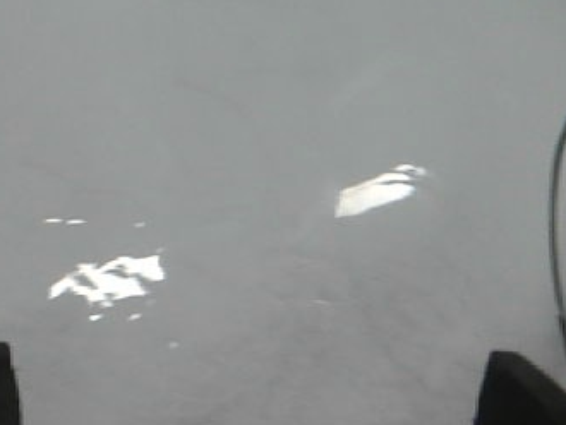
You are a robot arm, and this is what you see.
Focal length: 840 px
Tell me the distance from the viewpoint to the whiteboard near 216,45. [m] 0.225
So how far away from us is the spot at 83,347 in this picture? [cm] 21.0
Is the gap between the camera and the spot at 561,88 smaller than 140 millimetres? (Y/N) N
